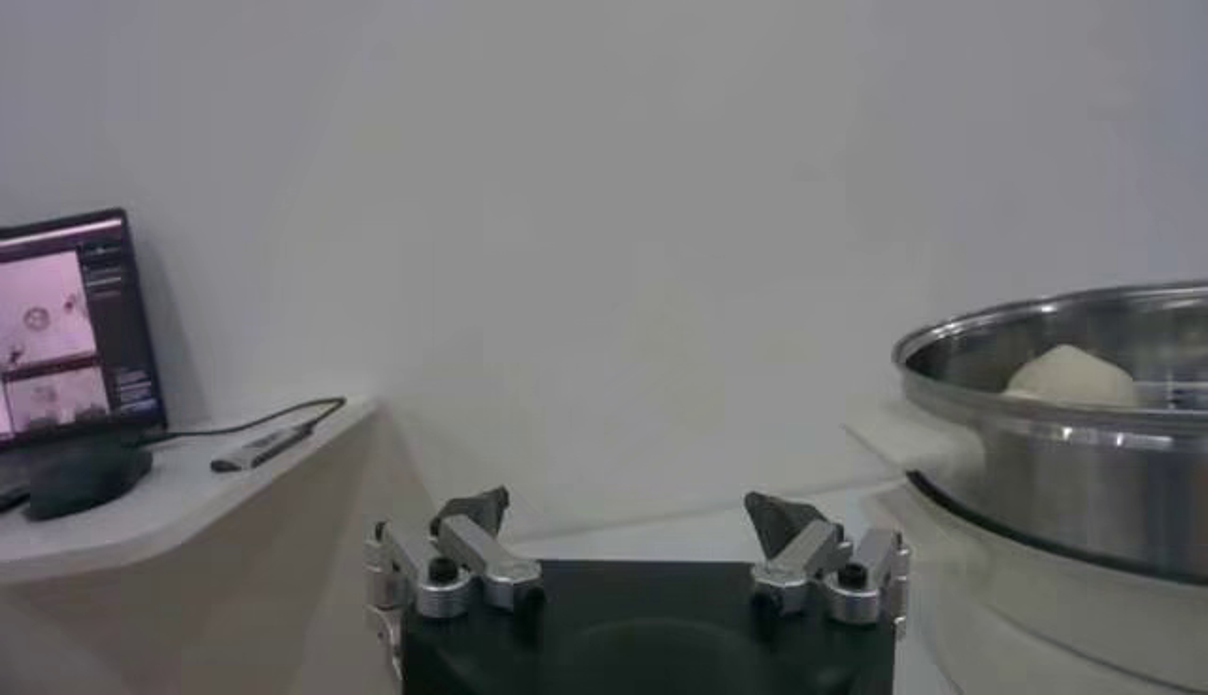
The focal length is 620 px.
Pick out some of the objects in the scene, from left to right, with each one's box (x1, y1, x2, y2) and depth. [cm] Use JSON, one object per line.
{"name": "laptop", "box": [0, 210, 166, 510], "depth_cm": 68.8}
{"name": "black computer mouse", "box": [25, 444, 153, 521], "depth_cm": 47.1}
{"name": "grey USB adapter", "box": [211, 423, 313, 472], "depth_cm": 50.8}
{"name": "stainless steel steamer pot", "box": [893, 283, 1208, 584], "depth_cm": 25.6}
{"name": "white steamed bun", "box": [1006, 346, 1138, 408], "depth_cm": 40.4}

